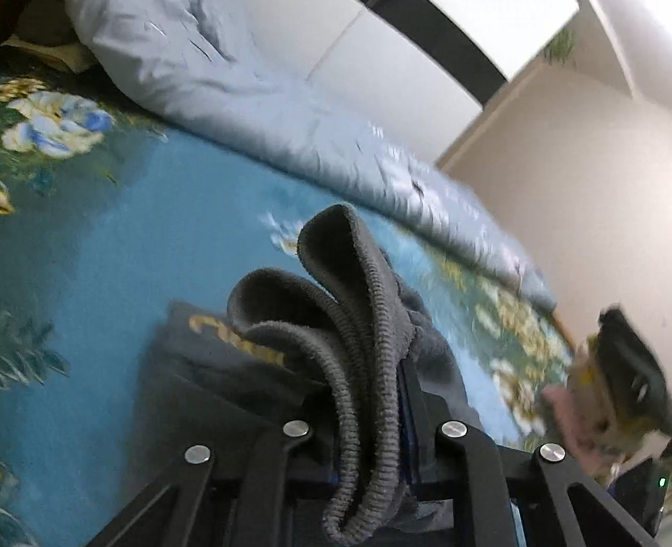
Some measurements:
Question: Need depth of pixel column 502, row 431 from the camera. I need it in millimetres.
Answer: 340 millimetres.

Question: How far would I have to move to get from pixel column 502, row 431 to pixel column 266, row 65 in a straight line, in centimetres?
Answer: 98.1 centimetres.

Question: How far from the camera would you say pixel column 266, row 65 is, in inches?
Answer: 29.7 inches.

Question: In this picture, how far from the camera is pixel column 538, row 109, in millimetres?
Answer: 2586 millimetres.

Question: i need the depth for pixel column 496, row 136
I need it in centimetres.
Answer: 305.1 centimetres.

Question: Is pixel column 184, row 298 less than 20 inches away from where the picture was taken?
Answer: Yes.

